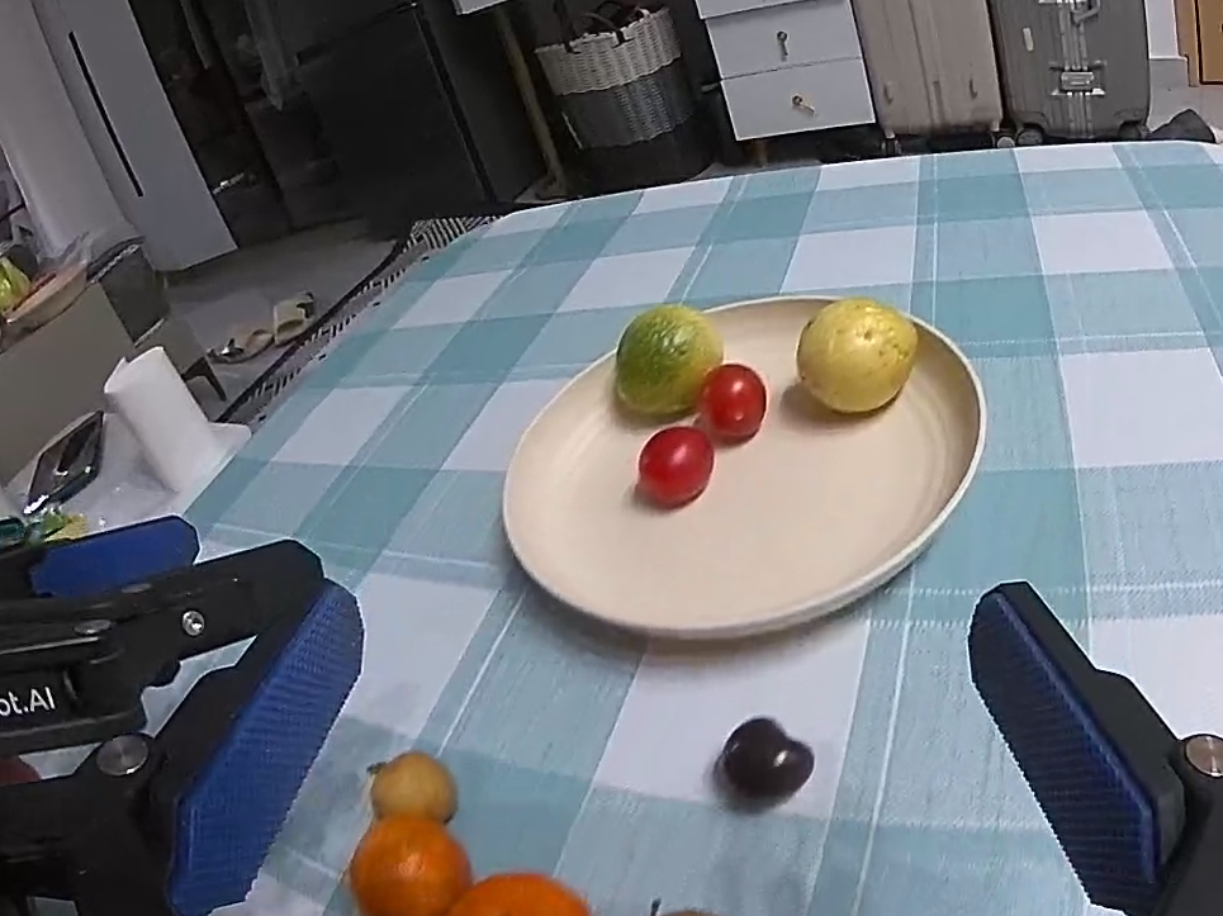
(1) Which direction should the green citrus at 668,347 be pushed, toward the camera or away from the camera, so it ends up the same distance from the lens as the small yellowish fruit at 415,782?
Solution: Toward the camera
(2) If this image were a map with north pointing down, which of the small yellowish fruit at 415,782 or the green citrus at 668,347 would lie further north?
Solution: The small yellowish fruit
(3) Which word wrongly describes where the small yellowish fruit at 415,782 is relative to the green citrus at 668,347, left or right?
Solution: Right
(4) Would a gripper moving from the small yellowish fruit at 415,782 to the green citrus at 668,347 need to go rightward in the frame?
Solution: Yes
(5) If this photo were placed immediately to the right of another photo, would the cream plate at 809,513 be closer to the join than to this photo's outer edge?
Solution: No
